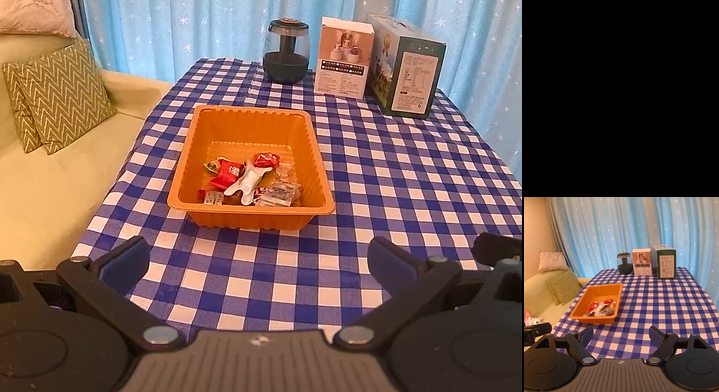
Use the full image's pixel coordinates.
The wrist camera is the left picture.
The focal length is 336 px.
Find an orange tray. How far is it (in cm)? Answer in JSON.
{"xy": [197, 152], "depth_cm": 54.0}
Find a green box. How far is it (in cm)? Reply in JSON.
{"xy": [407, 72], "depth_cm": 71.4}
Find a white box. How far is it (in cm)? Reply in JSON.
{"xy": [344, 58], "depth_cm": 80.0}
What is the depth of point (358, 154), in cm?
64.0
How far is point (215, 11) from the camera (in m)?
1.172
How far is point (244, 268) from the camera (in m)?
0.416
